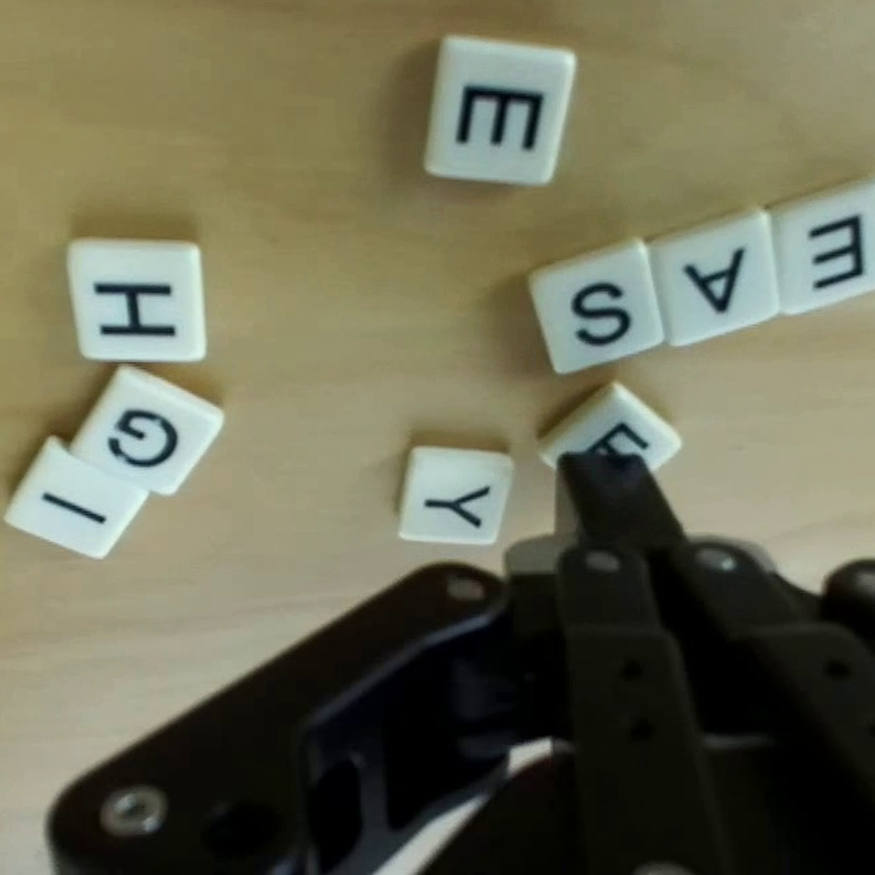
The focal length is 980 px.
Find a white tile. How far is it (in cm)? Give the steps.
Pixel: (499, 98)
Endpoints: (491, 180), (509, 42)
Apparent size = sqrt((509 - 491)^2 + (180 - 42)^2) = 139 px
True size ≈ 1.9 cm
Depth = focal length * true size / apparent size = 980 * 1.9 / 139 = 13.4 cm
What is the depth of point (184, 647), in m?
0.195
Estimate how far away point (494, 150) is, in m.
0.140
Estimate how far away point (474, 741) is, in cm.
12.3
